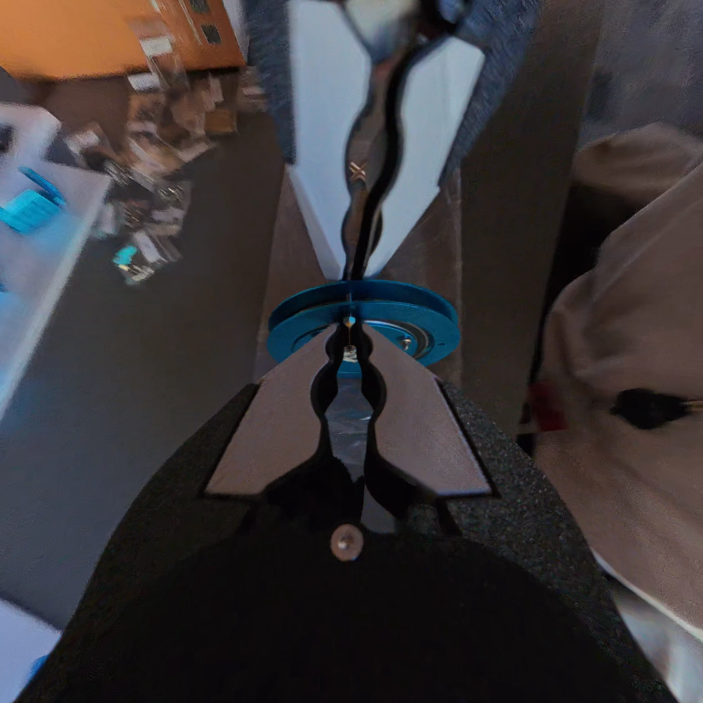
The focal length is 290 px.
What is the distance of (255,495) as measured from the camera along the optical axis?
0.206 feet

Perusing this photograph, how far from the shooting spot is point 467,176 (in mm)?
289

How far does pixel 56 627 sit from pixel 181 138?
44.7cm

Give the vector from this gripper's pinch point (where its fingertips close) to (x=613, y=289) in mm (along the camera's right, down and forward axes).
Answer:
(228, -39, 105)

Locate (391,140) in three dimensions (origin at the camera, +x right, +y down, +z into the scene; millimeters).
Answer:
(16, -85, 118)

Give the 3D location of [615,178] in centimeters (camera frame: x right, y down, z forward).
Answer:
(31.5, -20.7, 35.2)

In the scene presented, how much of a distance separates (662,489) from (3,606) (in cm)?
50.5

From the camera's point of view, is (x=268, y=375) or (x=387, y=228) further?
(x=387, y=228)

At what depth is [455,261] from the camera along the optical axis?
26.9cm

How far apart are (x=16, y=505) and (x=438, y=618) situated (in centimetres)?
37.1

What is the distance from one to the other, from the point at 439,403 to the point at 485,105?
4.33 inches

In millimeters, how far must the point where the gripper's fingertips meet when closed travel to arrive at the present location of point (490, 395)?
153

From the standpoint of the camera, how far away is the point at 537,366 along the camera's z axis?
0.32 meters

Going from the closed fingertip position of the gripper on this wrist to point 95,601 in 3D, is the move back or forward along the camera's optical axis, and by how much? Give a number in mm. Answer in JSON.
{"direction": "back", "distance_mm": 105}

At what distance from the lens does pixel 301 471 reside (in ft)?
0.22

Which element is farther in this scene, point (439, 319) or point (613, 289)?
point (613, 289)

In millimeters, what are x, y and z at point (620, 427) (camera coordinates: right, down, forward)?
(219, 62, 240)

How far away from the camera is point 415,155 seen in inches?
4.50

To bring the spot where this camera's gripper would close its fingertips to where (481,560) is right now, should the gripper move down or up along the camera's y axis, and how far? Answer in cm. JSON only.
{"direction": "down", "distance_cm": 4.9}

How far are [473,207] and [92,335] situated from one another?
37.9 centimetres

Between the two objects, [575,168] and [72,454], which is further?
[575,168]

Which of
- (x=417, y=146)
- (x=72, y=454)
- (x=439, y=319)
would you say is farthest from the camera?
(x=72, y=454)

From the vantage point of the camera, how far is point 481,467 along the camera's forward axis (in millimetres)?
69

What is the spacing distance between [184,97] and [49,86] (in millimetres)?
173

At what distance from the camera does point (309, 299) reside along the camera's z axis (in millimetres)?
148

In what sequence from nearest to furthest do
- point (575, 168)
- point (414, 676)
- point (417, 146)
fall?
point (414, 676)
point (417, 146)
point (575, 168)

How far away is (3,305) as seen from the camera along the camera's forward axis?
284 mm
